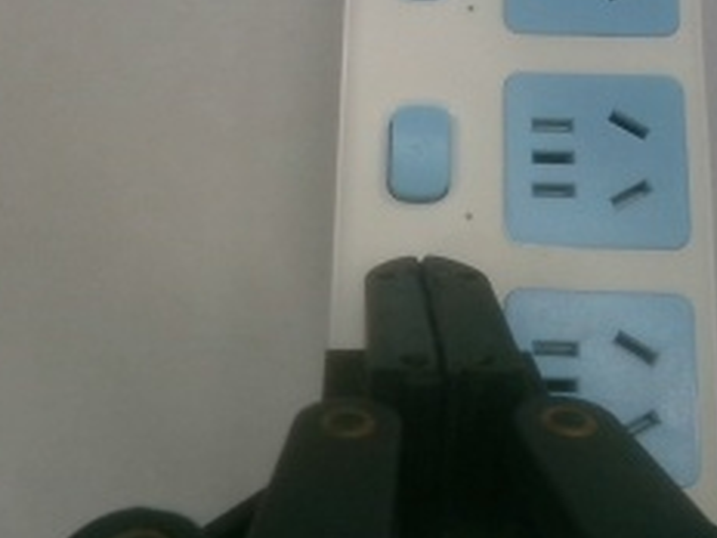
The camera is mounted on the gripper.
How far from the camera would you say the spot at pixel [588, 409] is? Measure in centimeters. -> Somewhere near 7.4 centimeters.
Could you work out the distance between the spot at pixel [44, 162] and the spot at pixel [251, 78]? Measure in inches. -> Estimated: 2.1 inches.
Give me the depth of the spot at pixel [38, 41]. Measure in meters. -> 0.166 meters, roughly.
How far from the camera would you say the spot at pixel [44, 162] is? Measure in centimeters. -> 16.0 centimeters from the camera.
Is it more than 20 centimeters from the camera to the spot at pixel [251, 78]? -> No.
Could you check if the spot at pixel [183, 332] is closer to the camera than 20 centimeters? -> Yes.
